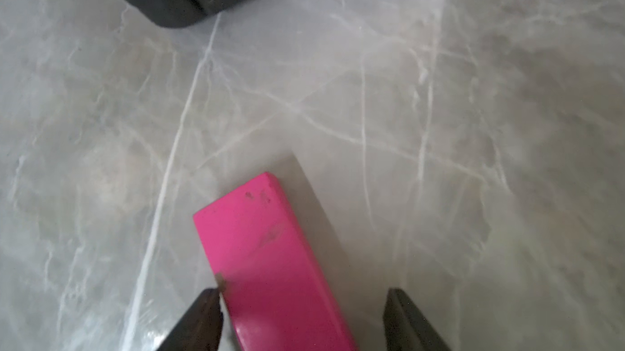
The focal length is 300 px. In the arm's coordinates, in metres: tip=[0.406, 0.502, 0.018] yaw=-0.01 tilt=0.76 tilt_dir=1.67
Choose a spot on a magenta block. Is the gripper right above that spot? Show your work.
Magenta block: pixel (277, 285)
Where the gripper would land: (304, 307)
Error right in the image ~ -0.007 m
Error up in the image ~ 0.007 m
Image right, in the arm's axes = (cos(yaw), sin(yaw)) = (cos(-0.01), sin(-0.01)) = (1.000, -0.010)
Image up, in the arm's axes = (-sin(yaw), cos(yaw)) = (0.010, 1.000)
Move = error right * image right + error up * image up = -0.007 * (1.000, -0.010) + 0.007 * (0.010, 1.000) = (-0.007, 0.007) m
Target = tip + move = (0.406, 0.502) + (-0.007, 0.007) = (0.399, 0.509) m
Distance to move = sqrt((-0.007)**2 + 0.007**2) = 0.010 m
Lined up (within 0.02 m)? 0.010 < 0.02, so yes
